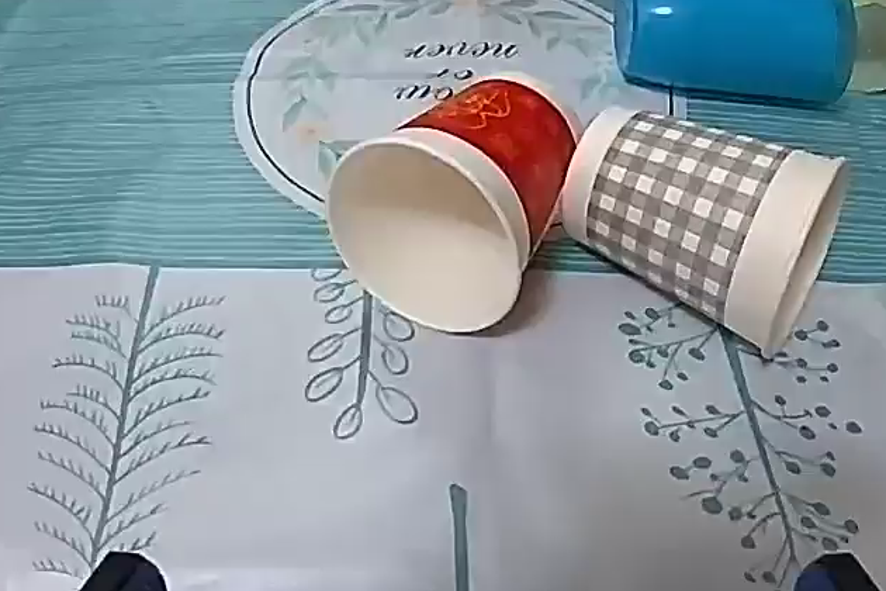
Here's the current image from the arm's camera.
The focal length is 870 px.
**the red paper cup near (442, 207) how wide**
Roughly 64mm.

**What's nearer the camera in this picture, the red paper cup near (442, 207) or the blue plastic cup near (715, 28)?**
The red paper cup.

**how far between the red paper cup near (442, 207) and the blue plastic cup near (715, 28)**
Roughly 169mm.

